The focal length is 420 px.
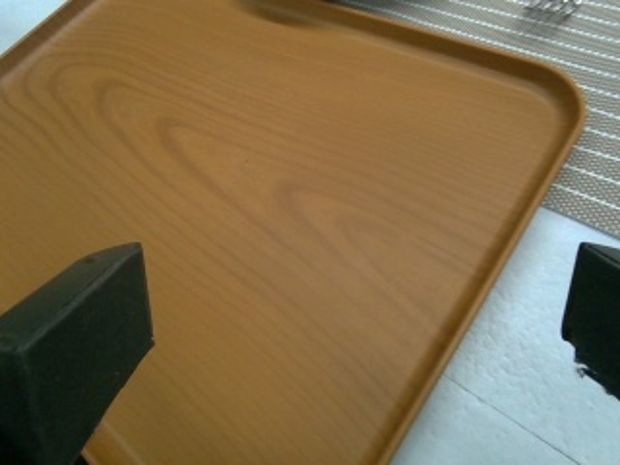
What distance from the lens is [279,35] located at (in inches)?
10.83

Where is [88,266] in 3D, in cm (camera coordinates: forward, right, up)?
(7.9, -4.1, -0.6)

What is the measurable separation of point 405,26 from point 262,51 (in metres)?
0.091

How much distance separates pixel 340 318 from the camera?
18.0 centimetres

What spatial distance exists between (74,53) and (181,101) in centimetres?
12.3

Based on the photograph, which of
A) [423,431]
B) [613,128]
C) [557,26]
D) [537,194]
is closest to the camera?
[423,431]

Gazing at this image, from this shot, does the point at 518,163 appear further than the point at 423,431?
Yes

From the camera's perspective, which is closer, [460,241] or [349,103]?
[460,241]

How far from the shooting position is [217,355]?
0.184 m

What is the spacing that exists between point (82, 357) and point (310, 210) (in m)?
0.149

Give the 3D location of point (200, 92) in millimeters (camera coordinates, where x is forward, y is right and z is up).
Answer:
(267, -69, 89)

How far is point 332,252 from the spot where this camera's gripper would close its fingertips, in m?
0.083

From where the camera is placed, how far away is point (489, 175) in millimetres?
196

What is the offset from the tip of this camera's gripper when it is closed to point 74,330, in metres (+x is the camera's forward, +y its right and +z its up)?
(-0.047, -0.047, -0.009)

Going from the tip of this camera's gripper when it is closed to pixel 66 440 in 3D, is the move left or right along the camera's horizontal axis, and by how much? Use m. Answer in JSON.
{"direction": "left", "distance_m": 0.047}

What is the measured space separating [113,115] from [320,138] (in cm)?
14.5

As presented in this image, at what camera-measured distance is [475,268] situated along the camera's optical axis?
17.8 cm

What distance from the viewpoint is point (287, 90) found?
0.250 meters

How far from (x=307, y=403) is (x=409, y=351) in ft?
0.151

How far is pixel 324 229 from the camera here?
0.202 m

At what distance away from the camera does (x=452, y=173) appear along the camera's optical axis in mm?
201

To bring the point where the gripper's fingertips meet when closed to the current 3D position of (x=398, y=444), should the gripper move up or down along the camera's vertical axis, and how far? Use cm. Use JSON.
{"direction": "down", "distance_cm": 6.8}

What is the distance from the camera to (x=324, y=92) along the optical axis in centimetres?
24.3

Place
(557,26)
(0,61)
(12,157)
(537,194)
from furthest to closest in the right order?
1. (0,61)
2. (12,157)
3. (557,26)
4. (537,194)

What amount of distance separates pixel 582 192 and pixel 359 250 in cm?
10.3

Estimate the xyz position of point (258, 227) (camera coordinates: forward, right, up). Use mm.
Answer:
(210, -25, 2)

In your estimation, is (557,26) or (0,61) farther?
(0,61)
